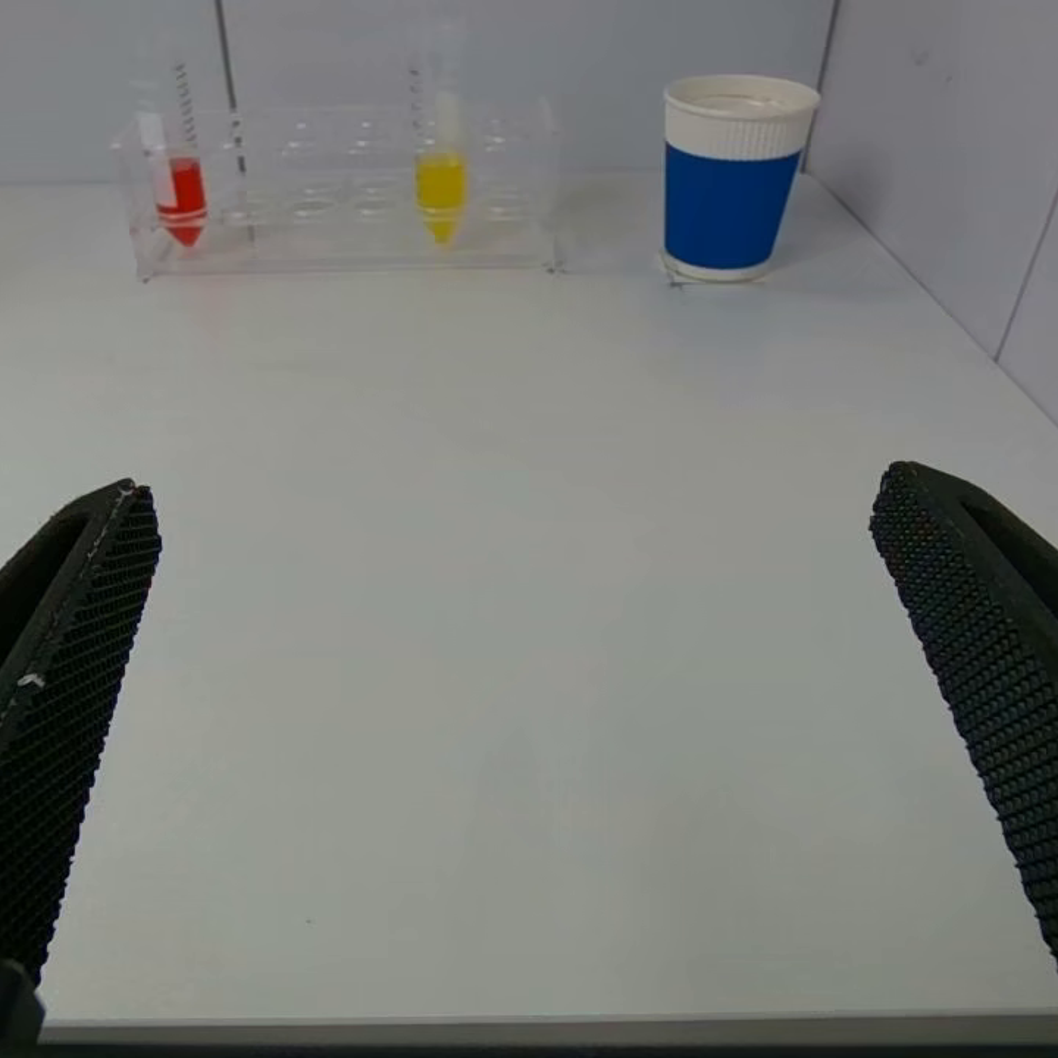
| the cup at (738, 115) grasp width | 0.063 m. |
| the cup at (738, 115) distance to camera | 0.460 m. |
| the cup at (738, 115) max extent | 0.109 m. |
